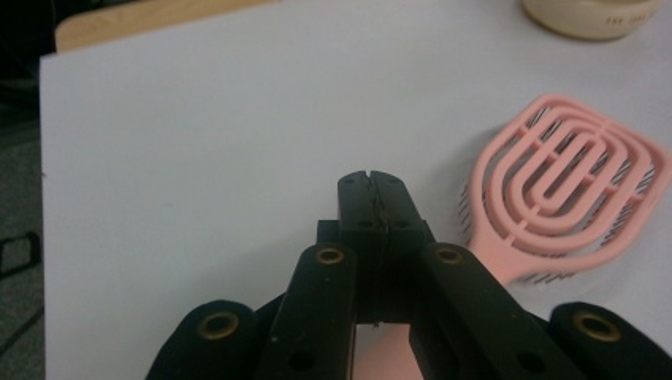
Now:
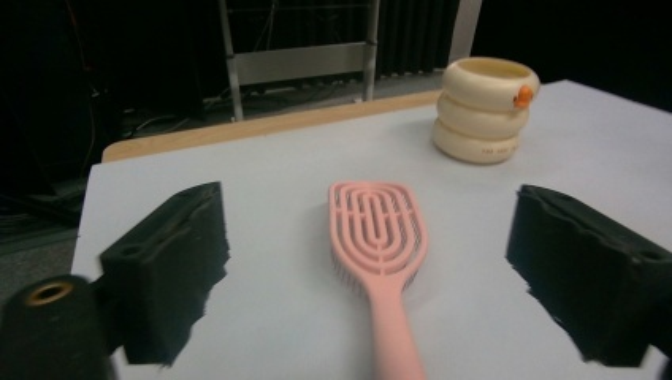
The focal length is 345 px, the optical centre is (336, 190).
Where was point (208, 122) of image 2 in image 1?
out of view
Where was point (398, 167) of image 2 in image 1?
[477, 48]
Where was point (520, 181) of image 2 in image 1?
[655, 66]
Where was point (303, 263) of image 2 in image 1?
hidden
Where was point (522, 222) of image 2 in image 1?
on the gripper
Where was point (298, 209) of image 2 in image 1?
[348, 122]
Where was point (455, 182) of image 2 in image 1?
[561, 72]
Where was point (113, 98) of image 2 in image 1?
out of view
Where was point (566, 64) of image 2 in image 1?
out of view
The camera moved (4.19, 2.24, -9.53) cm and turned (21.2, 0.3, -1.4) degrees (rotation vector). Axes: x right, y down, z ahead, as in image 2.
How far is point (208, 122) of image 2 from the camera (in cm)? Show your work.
Match in image 1: out of view, so can't triangulate
Estimated depth ≈ 182.6 cm
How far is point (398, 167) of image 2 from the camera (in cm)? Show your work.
Match in image 1: (477, 48)
Lens distortion: small
With the camera's turn undone = (477, 48) rotated by (-21.2, -0.3, 1.4) degrees = (466, 186)
Shift in x = 466 − 398 = 68 px
Pixels from centre = 466 − 336 = 130 px
Depth = (focal length × move right − pixels from centre × move ahead) ÷ shift = (345 × 4.19 − 130 × (-9.53)) ÷ 68 = (1445.55 − (-1238.9)) ÷ 68 = 2684.45 ÷ 68 = 39.5 cm
